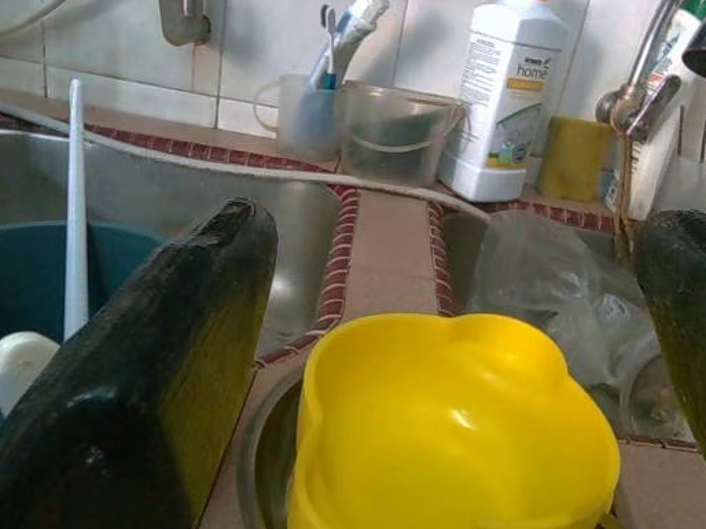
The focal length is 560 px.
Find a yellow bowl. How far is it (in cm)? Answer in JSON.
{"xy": [445, 426], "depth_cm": 23.2}
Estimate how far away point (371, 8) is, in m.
0.524
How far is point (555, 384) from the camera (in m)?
0.229
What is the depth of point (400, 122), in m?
0.530
